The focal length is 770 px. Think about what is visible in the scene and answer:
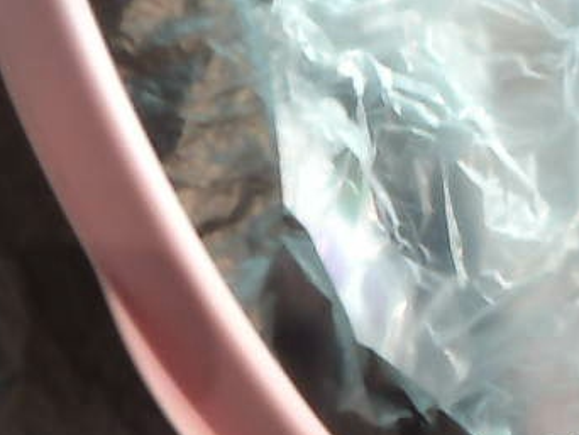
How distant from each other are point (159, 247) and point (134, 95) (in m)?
0.03

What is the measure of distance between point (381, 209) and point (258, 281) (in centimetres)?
6.1

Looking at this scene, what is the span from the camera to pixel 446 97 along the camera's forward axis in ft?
0.61

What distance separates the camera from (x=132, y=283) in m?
0.11

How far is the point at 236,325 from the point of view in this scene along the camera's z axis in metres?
0.12

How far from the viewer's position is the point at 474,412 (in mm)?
170

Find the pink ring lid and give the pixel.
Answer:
[87,156]

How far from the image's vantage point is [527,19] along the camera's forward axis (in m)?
0.19

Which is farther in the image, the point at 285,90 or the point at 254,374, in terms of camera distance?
the point at 285,90

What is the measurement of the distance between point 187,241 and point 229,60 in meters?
0.04

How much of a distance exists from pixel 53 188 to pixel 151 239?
1.6 centimetres

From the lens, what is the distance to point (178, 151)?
0.12 meters

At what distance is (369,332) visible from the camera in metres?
0.17

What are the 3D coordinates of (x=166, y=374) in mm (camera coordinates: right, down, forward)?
(-18, 24, 116)

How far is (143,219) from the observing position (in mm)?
110

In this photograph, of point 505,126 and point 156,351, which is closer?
point 156,351

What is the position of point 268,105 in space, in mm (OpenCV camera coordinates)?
(-4, -20, 139)
